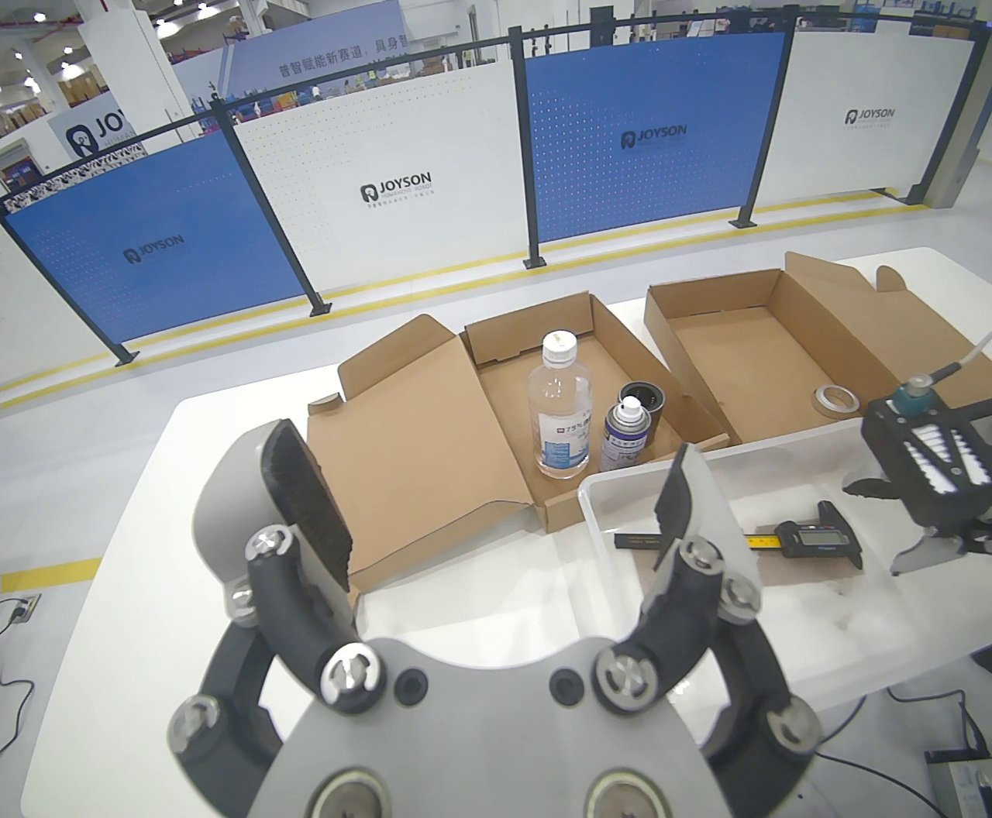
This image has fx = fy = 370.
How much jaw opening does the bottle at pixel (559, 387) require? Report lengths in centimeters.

6.0 cm

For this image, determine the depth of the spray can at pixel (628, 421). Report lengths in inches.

14.3 in

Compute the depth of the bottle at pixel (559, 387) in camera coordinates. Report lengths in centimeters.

35.0 cm

